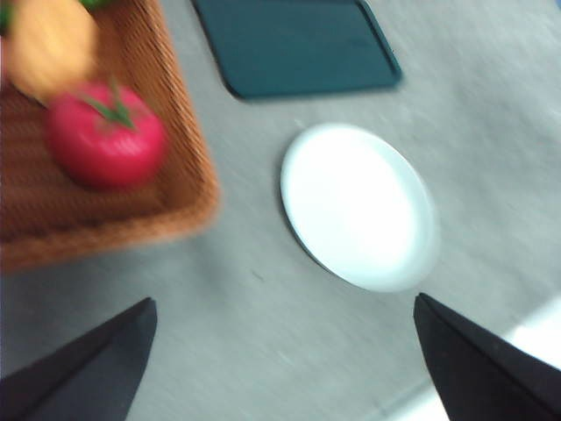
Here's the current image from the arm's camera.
Relative to the camera, point <259, 353> sits at a depth of fourteen inches.
Point <355, 30> appears at a camera distance of twenty-two inches.
Point <485, 94> has a depth from the camera of twenty-five inches.
The 3D distance between point <355, 30> and point <485, 94> comes to ten inches.
The range from the camera to point <130, 111> is twelve inches.
Point <329, 29> and point <152, 183> are thirteen inches apart.
